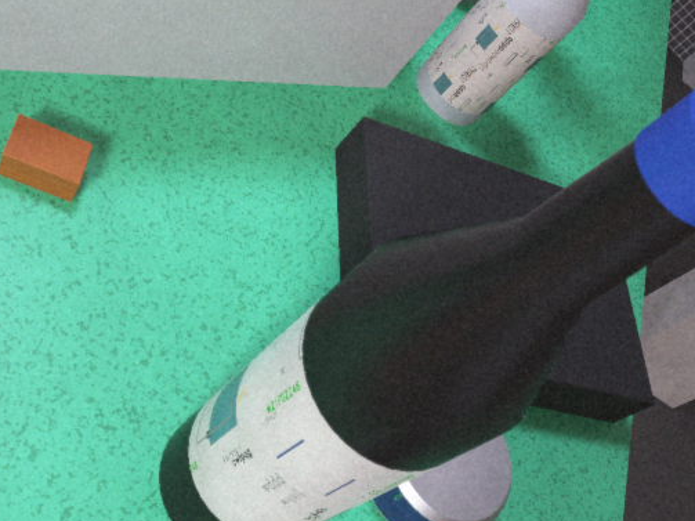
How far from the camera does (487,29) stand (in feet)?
1.98

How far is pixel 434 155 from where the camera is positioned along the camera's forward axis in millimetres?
571

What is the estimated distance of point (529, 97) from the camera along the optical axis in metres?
0.73

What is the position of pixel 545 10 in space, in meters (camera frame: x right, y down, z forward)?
(0.130, -0.164, 0.573)

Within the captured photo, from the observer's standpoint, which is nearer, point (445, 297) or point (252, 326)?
point (445, 297)

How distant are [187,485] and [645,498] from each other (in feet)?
4.99

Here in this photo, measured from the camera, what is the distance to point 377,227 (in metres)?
0.51

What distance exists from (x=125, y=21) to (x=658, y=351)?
151.7 cm

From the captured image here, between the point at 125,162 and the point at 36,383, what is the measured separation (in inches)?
5.72

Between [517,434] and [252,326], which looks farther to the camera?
[517,434]

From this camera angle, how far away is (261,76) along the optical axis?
1.874 feet

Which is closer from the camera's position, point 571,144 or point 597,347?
point 597,347

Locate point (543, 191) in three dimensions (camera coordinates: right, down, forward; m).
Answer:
(0.139, -0.049, 0.614)

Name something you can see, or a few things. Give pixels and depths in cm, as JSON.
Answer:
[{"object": "block", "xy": [44, 158], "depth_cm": 44.0}, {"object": "bottle", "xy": [442, 339], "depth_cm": 25.7}]

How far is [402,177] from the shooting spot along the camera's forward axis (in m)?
0.54

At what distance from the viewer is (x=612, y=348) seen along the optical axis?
0.57 m

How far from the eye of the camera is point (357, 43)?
576 mm

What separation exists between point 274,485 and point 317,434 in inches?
1.83
